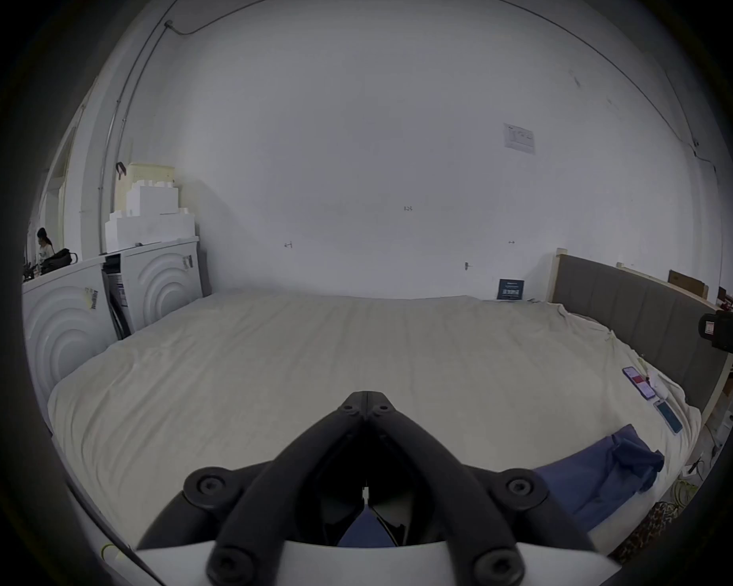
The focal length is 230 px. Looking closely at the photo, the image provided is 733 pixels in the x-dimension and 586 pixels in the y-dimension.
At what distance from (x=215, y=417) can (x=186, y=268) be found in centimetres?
106.7

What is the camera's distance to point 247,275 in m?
1.252

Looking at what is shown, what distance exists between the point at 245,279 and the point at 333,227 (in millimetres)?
638

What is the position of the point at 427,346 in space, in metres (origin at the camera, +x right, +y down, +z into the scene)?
(0.185, 0.161, 0.653)

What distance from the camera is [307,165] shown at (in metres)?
1.056

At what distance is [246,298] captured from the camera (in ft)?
3.444

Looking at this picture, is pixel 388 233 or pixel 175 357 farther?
pixel 388 233

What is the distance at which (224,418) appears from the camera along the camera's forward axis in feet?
1.121

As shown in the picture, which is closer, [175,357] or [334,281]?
[175,357]

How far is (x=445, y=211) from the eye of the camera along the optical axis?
107.4 cm

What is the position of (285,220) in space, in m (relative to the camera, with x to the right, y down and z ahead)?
(-0.448, -0.404, 1.148)

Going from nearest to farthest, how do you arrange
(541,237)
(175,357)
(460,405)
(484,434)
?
(484,434) < (460,405) < (175,357) < (541,237)

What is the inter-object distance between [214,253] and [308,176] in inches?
30.91

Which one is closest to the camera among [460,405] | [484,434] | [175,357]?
[484,434]

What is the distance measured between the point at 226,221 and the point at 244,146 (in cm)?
47.9

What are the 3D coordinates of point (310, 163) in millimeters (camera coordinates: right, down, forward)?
(-296, -694, 1052)

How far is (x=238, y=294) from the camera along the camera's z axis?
1.100 meters

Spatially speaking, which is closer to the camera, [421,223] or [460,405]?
[460,405]

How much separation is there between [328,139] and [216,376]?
118.0 centimetres

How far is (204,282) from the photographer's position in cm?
129.1

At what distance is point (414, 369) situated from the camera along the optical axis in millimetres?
540

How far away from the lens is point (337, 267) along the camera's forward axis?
3.932ft

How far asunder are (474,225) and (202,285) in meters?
1.746
